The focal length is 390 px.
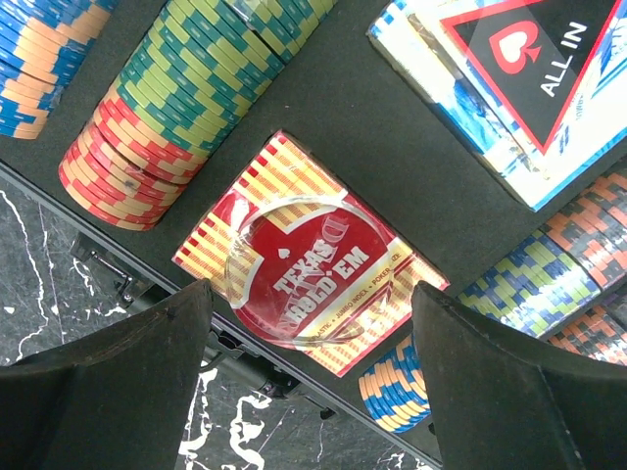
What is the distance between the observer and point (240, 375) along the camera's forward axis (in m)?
0.222

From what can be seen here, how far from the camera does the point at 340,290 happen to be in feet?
0.500

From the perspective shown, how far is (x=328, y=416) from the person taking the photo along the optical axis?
202 mm

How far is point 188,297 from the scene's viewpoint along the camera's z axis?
0.406ft

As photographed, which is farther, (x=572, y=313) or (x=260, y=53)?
(x=572, y=313)

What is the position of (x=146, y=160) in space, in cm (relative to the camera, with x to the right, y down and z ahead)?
(-5.5, -2.6, 12.6)

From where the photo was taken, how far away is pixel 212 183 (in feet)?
0.478

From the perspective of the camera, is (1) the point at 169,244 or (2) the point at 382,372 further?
(2) the point at 382,372

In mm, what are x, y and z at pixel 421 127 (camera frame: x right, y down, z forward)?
(39, -40, 138)

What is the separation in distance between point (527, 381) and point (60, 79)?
156 millimetres

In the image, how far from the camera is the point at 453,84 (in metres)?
0.124

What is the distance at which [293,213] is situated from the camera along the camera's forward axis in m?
0.141

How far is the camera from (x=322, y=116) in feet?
0.447

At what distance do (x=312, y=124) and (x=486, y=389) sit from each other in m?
0.099

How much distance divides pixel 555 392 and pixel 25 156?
174mm

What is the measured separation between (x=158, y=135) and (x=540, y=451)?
0.127 metres

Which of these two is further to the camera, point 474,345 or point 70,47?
point 70,47
